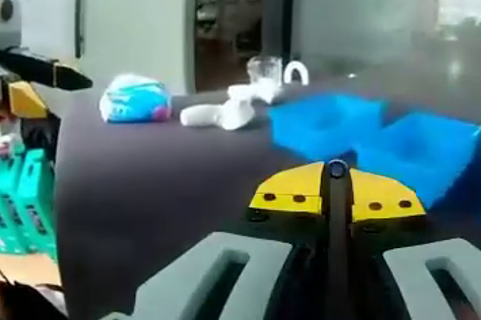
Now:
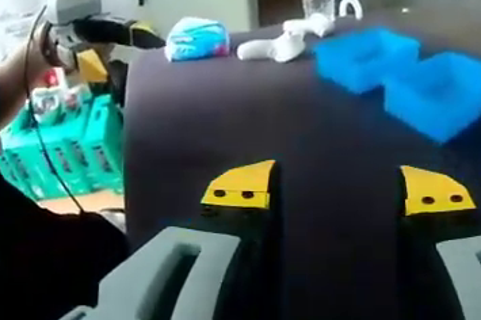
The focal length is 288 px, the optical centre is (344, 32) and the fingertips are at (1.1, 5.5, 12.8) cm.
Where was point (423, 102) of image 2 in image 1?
[402, 164]
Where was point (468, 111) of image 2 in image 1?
[450, 169]
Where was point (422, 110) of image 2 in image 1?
[402, 172]
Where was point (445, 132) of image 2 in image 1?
[436, 192]
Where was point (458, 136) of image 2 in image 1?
[445, 194]
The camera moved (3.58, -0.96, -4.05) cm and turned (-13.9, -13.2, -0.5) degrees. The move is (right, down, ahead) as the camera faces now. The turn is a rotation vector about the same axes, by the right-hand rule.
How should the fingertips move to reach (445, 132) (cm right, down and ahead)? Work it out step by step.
Same point in image 1: (436, 192)
Lens distortion: significant, but it mostly cancels in the depth
With the camera's turn undone = (436, 192) rotated by (13.9, 13.2, 0.5) degrees = (501, 122)
Parallax in x = 501 - 445 = 56 px
Pixels from centre = 501 - 344 = 157 px
Depth = (focal length * move right - pixels from centre * move ahead) / parallax = (288 * 3.58 - 157 * (-4.05)) / 56 = (1031.04 - (-635.85)) / 56 = 1666.89 / 56 = 29.8 cm
Right of the camera ~ 11.4 cm
Down from the camera ~ 11.3 cm
From the fingertips = (right, down, depth) - fingertips = (11.4, 11.3, 29.8) - (1.1, 5.5, 12.8) = (10.3, 5.8, 17.0) cm
Is that point where the fingertips would close? no
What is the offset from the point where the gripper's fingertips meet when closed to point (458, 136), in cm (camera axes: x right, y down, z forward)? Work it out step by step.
Same point in image 1: (445, 194)
Lens distortion: significant, but it mostly cancels in the depth
With the camera's turn undone = (445, 194) rotated by (13.9, 13.2, 0.5) degrees = (511, 125)
Parallax in x = 511 - 458 = 53 px
Pixels from centre = 511 - 344 = 167 px
Depth = (focal length * move right - pixels from centre * move ahead) / parallax = (288 * 3.58 - 167 * (-4.05)) / 53 = (1031.04 - (-676.35)) / 53 = 1707.39 / 53 = 32.2 cm
Right of the camera ~ 14.2 cm
Down from the camera ~ 13.0 cm
From the fingertips = (right, down, depth) - fingertips = (14.2, 13.0, 32.2) - (1.1, 5.5, 12.8) = (13.1, 7.5, 19.4) cm
Is that point where the fingertips would close? no
